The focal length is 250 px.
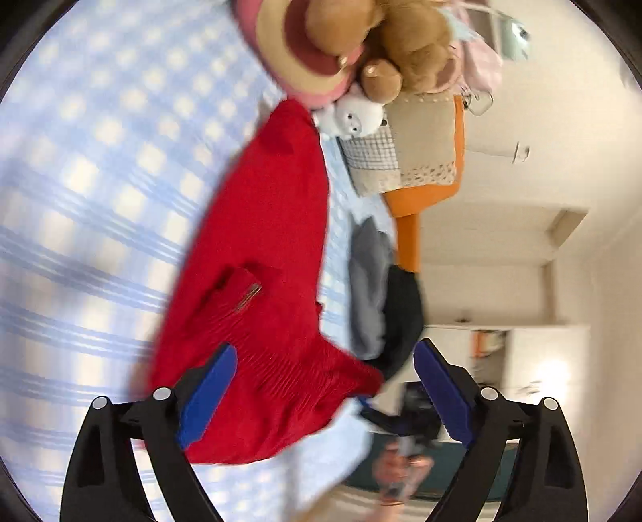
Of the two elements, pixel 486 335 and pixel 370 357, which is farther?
pixel 486 335

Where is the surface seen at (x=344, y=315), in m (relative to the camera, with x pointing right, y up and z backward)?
(0.051, -0.095, -0.595)

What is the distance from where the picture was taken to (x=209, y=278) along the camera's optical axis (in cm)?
23.0

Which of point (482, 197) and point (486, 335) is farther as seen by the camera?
point (486, 335)

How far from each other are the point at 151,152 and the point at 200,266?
126mm

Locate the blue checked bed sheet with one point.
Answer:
[80, 180]

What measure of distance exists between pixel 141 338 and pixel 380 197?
1022mm

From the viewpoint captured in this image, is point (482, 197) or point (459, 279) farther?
point (459, 279)

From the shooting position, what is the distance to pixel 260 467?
28.7 centimetres

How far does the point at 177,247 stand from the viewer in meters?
0.209

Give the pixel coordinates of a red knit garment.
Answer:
[265, 281]

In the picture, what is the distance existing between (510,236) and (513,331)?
0.967 metres

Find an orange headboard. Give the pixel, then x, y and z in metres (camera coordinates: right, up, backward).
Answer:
(425, 192), at (0.431, 0.351, -0.940)

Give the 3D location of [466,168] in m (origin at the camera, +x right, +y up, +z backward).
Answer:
(0.789, 0.594, -1.099)

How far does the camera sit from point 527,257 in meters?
1.792

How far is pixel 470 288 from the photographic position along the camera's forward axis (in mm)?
2170

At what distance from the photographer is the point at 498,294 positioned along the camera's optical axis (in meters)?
2.018

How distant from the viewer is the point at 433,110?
0.468 m

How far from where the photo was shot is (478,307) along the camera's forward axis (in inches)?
81.84

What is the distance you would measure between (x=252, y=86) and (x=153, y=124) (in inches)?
7.94
